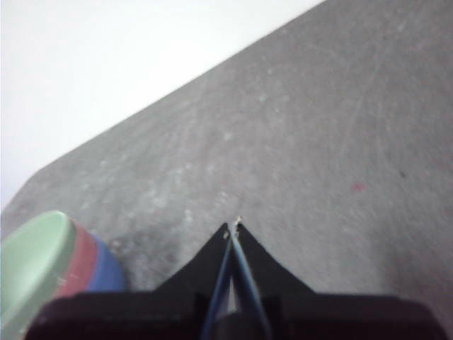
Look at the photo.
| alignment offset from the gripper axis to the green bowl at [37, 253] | left: 22 centimetres and down: 15 centimetres |
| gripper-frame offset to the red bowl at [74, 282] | left: 13 centimetres, down: 12 centimetres and forward: 11 centimetres |
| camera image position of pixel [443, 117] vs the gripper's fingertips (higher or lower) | higher |
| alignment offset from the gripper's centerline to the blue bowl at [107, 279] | left: 12 centimetres and down: 14 centimetres |
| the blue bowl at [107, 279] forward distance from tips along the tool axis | 13 centimetres |
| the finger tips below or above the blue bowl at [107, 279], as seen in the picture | above |
